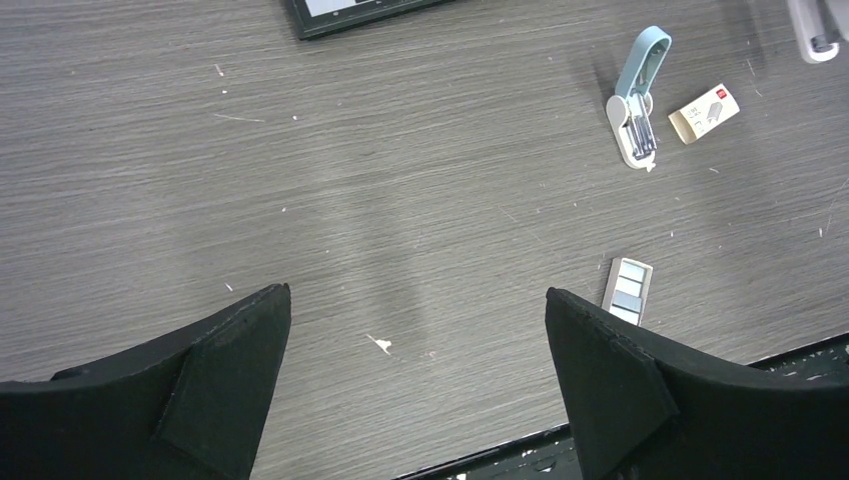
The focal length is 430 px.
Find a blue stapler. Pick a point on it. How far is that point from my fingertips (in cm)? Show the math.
Where the fingertips would meet: pixel (417, 294), depth: about 14.9 cm
Blue stapler: pixel (629, 104), depth: about 35.8 cm
Forward = object depth - fingertip depth = 35.8 - 14.9 = 20.9 cm
Right of the fingertips: about 17.3 cm
Down from the fingertips: about -13.3 cm
Straight-line distance = sqrt(forward^2 + right^2 + down^2) = sqrt(20.9^2 + 17.3^2 + (-13.3)^2) = 30.2 cm
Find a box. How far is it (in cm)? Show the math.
Location: (715, 107)
Edge pixels: (676, 131), (732, 96)
Apparent span = sqrt((732 - 676)^2 + (131 - 96)^2) = 66 px
Real span: about 5.8 cm
Distance from the camera = focal length * real span / apparent span = 430 * 5.8 / 66 = 37.8 cm
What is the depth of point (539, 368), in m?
0.349
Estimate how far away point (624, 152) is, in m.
0.373
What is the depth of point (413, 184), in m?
0.346
